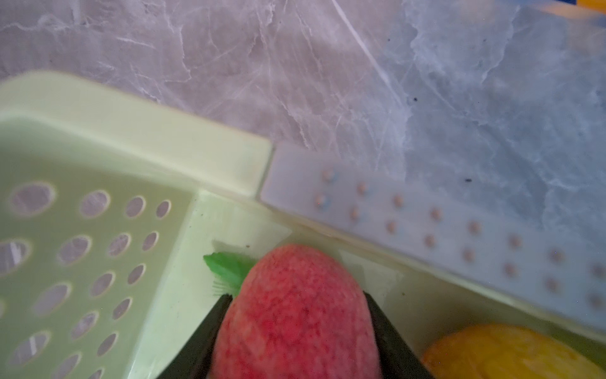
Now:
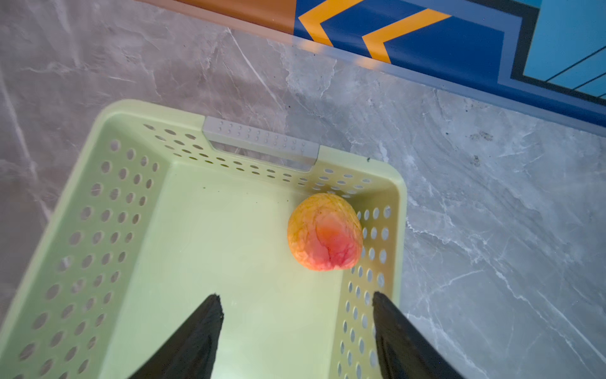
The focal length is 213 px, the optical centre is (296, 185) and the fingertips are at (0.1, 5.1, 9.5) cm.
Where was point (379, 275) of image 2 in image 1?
out of view
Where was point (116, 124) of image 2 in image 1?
[28, 146]
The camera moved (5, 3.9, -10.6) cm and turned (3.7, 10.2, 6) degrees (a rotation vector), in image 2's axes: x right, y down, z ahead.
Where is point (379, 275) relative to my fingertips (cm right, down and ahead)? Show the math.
Match in image 1: out of view, so can't triangulate
Depth by eye ≈ 15.1 cm
Right of the camera ≈ 5.9 cm
Down from the camera ≈ 6.0 cm
From the fingertips = (right, down, depth) - fingertips = (5.9, 6.0, 15.1) - (0.1, 5.1, 9.5) = (5.8, 0.9, 5.6) cm
Between the fingers? no
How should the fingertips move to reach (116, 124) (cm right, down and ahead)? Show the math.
Match in image 1: (28, 146)
Lens distortion: small
Corrected for the turn = (28, 146) rotated by (-3.7, -10.2, -6) degrees = (-100, 189)
Disparity in x = -100 - 116 = -216 px
Pixels from centre = -100 - 296 = -396 px
Depth = (focal length * move right - pixels from centre * move ahead) / disparity = (213 * 5 - (-396) * (-10.6)) / (-216) = (1065 - 4197.6) / (-216) = -3132.6 / (-216) = 14.5 cm
Right of the camera ≈ -12.3 cm
Down from the camera ≈ -3.9 cm
From the fingertips = (right, down, depth) - fingertips = (-12.3, -3.9, 14.5) - (0.1, 5.1, 9.5) = (-12.4, -9.0, 5.0) cm
Between the fingers? no
